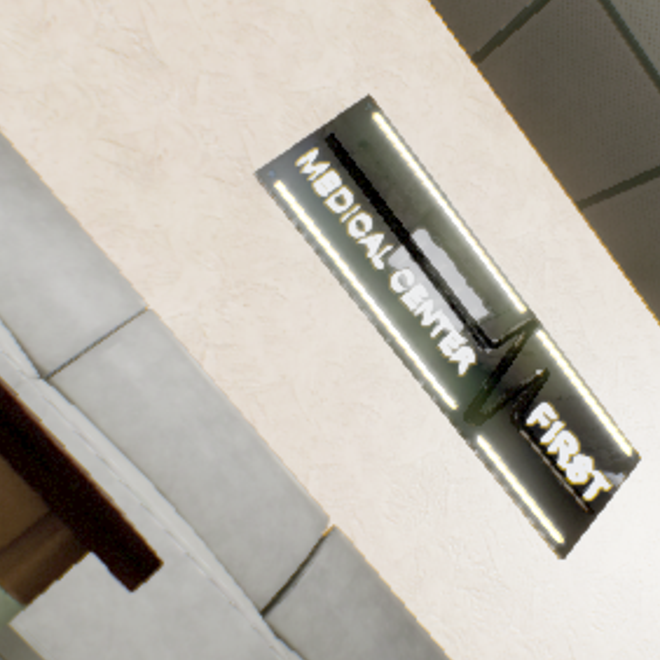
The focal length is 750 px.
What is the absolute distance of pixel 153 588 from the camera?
92.8 inches

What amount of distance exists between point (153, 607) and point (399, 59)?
286 centimetres

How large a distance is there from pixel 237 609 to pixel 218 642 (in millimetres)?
103

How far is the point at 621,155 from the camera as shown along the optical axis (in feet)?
11.8

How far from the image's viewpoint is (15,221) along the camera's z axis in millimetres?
2995

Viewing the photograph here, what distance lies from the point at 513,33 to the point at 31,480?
3.49m

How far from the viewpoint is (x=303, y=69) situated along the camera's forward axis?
3.71 meters

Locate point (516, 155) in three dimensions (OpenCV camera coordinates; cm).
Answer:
(106, -99, 405)

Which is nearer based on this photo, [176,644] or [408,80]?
[176,644]

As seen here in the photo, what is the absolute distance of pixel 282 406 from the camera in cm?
348

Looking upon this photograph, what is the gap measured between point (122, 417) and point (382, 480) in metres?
1.25

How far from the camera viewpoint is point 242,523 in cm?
308

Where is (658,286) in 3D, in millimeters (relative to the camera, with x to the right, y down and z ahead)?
(1874, -250, 4000)

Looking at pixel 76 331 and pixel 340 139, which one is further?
pixel 340 139

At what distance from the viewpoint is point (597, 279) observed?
4.13m

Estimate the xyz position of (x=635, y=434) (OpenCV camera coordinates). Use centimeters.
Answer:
(175, 59, 408)

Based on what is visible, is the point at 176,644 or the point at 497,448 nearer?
the point at 176,644

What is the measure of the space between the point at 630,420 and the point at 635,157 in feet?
4.90

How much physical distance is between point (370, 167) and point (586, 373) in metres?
1.64

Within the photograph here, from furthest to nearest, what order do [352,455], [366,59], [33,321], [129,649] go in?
[366,59]
[352,455]
[33,321]
[129,649]

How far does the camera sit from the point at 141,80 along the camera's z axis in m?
3.46

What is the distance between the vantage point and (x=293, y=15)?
12.2ft

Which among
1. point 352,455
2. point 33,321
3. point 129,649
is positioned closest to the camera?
point 129,649
